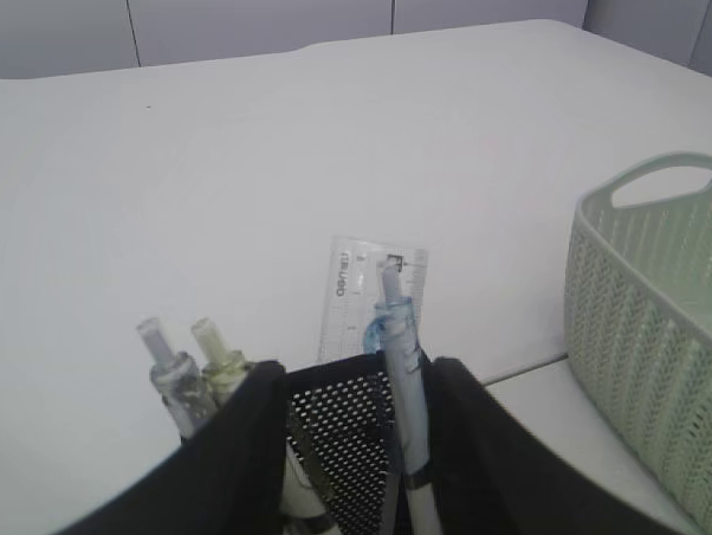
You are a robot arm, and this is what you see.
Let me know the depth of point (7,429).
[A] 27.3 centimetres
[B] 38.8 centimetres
[A] 27.3 centimetres
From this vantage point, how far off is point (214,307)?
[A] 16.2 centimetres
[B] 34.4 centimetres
[B] 34.4 centimetres
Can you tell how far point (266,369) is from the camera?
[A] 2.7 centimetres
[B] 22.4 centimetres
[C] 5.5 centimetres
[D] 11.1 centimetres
[D] 11.1 centimetres
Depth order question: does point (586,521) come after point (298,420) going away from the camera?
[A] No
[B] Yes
[A] No
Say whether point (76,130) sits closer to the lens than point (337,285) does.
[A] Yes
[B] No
[B] No
